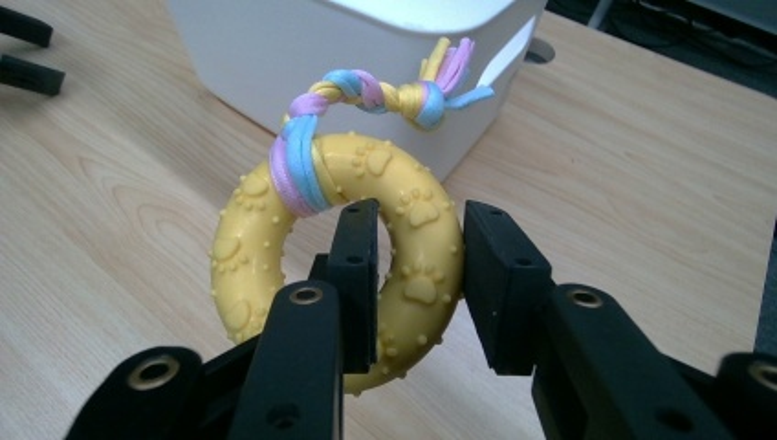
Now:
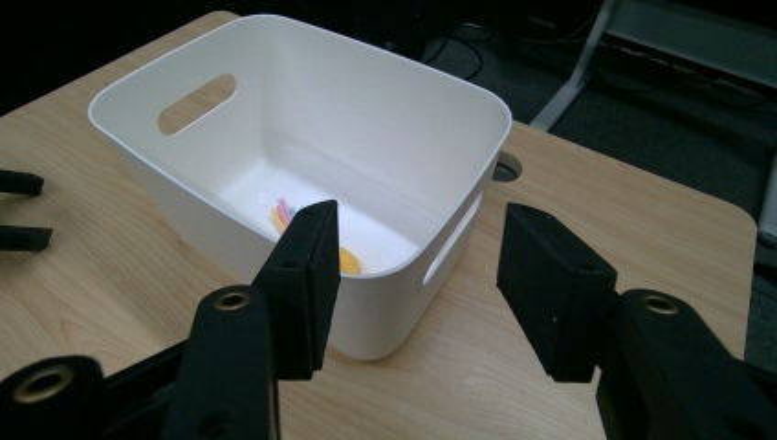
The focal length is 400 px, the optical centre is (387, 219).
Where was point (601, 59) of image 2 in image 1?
[619, 12]
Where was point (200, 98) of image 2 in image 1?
out of view
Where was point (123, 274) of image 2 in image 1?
[142, 121]
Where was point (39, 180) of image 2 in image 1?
[46, 27]
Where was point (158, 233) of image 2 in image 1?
[178, 88]
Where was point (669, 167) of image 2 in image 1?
hidden
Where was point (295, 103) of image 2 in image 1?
out of view
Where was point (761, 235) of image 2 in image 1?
hidden
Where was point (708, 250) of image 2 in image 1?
[744, 134]
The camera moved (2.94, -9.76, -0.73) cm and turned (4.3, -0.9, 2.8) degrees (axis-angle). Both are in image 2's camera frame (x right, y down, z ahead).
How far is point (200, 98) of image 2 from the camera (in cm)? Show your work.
Match in image 1: out of view, so can't triangulate
Depth by eye ≈ 51.2 cm
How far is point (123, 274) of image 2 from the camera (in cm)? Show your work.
Match in image 1: (142, 121)
Lens distortion: small
Corrected for the turn = (142, 121) rotated by (-4.3, 0.9, -2.8) degrees = (150, 165)
Disparity in y = 165 - 274 = -109 px
Pixels from centre = 165 - 219 = -54 px
Depth = (focal length × move down - pixels from centre × move ahead) / disparity = (400 × (-9.76) - (-54) × (-0.73)) / (-109) = (-3904 - 39.42) / (-109) = -3943.42 / (-109) = 36.2 cm
